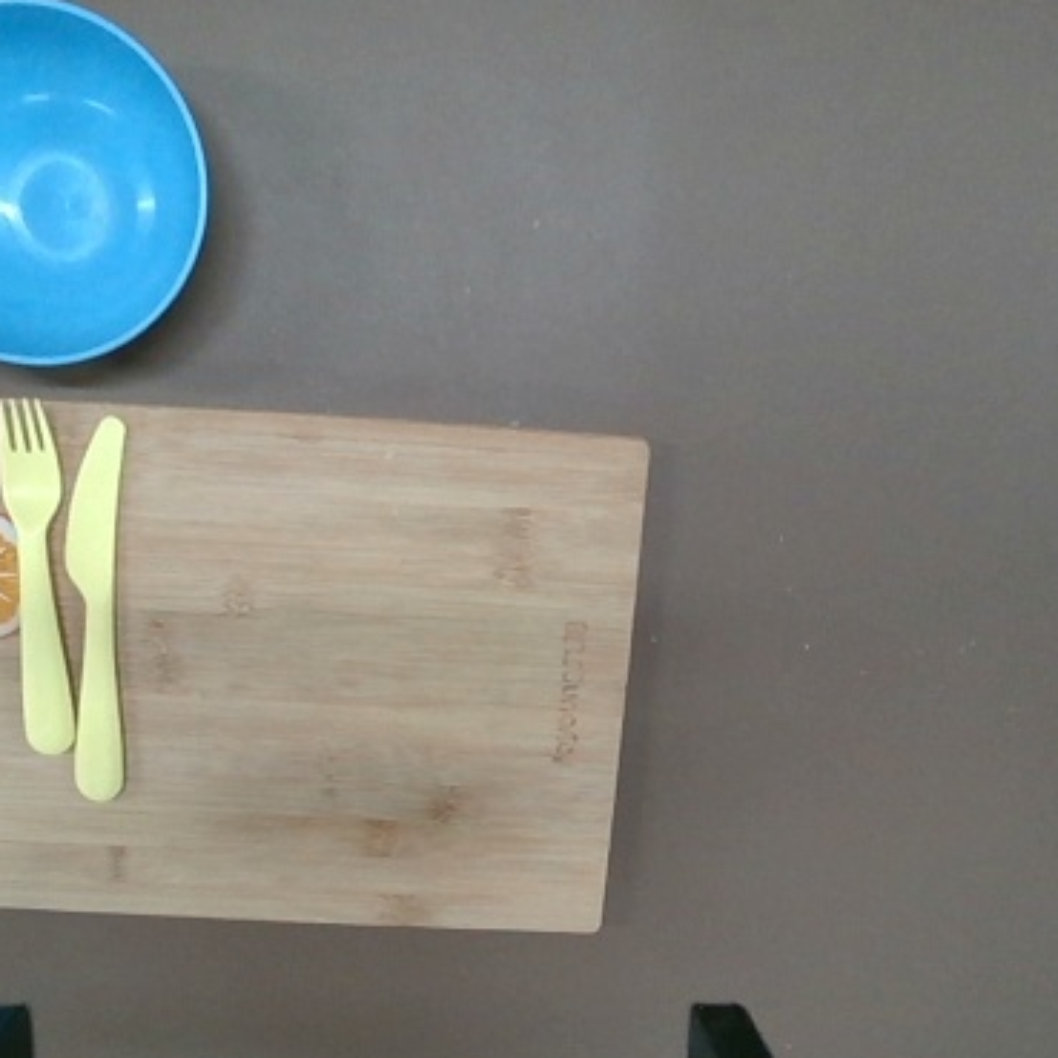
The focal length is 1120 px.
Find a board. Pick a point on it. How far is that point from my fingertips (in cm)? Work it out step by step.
Where the fingertips would meet: at (363, 1029), depth: about 16.4 cm
Board: at (342, 686), depth: about 50.7 cm
Ahead = object depth - fingertip depth = 50.7 - 16.4 = 34.3 cm
Right of the fingertips: about -3.1 cm
Down from the fingertips: about -2.7 cm
Straight-line distance = sqrt(ahead^2 + right^2 + down^2) = sqrt(34.3^2 + (-3.1)^2 + (-2.7)^2) = 34.5 cm
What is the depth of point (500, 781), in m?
0.519
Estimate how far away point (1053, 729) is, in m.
0.542
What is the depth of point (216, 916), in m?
0.526
